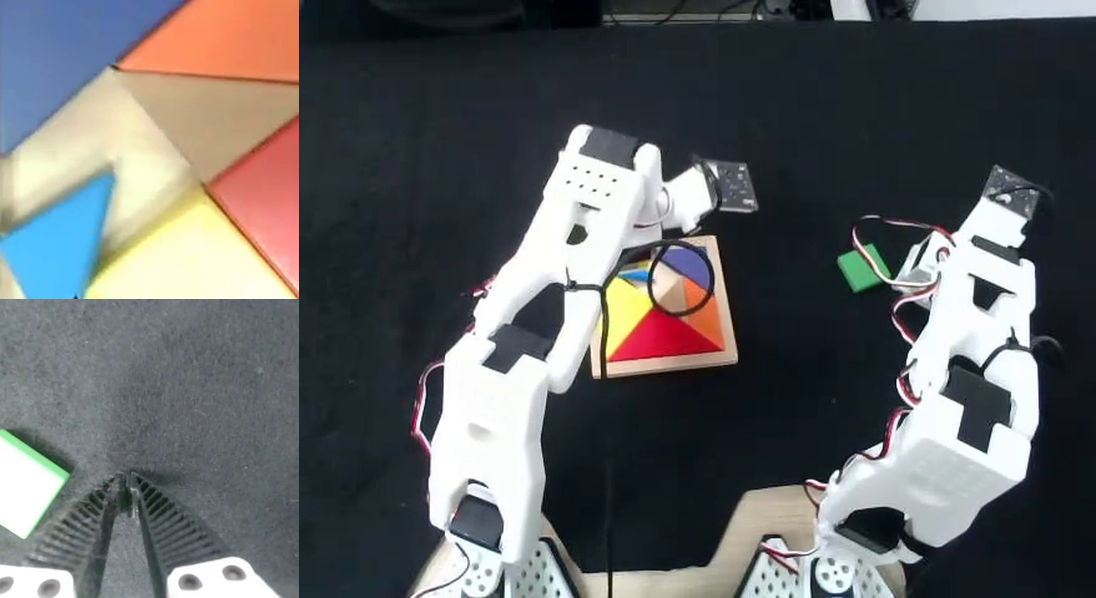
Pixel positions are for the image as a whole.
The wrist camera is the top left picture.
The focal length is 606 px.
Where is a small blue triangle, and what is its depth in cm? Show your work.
Location: (58, 243)
Edge pixels: (49, 205), (92, 274)
Size in pixels = √((92 − 49)² + (274 − 205)²) = 81 px
Real size ≈ 2.2 cm
Distance = focal length × real size / size in pixels = 606 × 2.2 / 81 = 16.5 cm
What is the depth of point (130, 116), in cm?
14.7
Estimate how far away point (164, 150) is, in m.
0.15
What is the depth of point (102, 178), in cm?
15.0
